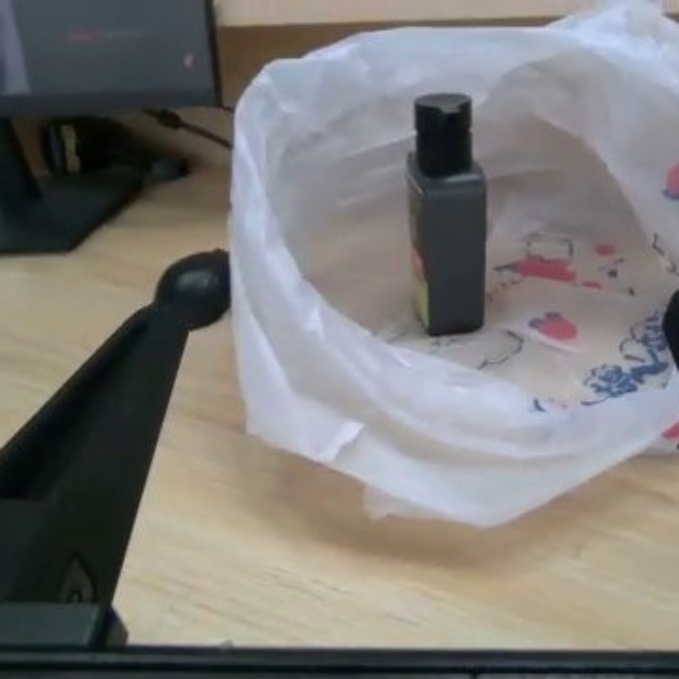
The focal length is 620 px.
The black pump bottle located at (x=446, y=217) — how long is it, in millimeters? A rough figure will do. around 138 mm
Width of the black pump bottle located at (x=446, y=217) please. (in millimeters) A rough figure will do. around 42 mm
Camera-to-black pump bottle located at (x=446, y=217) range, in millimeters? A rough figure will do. around 346 mm
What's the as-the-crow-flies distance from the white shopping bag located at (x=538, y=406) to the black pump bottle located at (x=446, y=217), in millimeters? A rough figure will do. around 117 mm
